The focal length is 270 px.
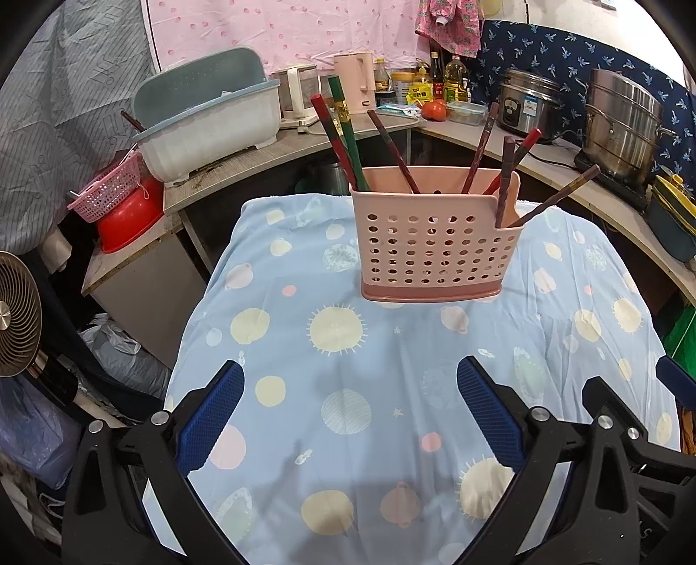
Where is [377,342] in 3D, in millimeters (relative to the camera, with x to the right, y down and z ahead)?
(32, 66, 288)

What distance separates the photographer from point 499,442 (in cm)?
6.4

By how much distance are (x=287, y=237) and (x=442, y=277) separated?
253mm

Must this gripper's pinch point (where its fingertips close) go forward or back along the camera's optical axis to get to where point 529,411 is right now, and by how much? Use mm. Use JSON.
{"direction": "back", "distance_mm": 70}

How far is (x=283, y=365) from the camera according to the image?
0.28 m

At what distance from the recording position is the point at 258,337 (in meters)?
0.30

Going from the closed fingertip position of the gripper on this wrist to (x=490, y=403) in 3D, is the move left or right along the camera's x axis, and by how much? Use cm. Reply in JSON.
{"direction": "right", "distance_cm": 4.8}

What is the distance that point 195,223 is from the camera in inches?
23.62

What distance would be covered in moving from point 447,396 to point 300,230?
325mm

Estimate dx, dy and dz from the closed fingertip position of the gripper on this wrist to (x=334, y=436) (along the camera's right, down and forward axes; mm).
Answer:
(-13, 109, 90)

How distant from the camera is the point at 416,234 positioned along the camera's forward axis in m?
0.25

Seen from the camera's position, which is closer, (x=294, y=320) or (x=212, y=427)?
(x=212, y=427)

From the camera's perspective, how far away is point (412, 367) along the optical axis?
263 mm

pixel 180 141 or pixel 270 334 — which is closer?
pixel 270 334

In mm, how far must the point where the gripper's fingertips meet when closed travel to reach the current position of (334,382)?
146

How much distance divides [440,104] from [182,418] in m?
1.09

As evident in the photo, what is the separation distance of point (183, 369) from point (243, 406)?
4.16 inches

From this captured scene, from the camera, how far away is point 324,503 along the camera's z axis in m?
0.17

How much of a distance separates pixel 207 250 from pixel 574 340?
0.81 meters

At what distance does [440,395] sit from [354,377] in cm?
8.9

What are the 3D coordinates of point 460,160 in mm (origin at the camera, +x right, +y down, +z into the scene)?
(395, -429, 813)

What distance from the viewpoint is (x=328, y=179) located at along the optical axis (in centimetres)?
85.5

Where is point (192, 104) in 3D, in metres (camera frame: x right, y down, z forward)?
(-0.490, -0.558, 0.592)

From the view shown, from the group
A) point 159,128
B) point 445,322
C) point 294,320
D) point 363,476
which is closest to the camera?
point 363,476

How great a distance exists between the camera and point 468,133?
71.8 cm

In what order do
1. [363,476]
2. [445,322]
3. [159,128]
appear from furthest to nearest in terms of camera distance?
[159,128]
[445,322]
[363,476]

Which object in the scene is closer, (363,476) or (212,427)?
(212,427)
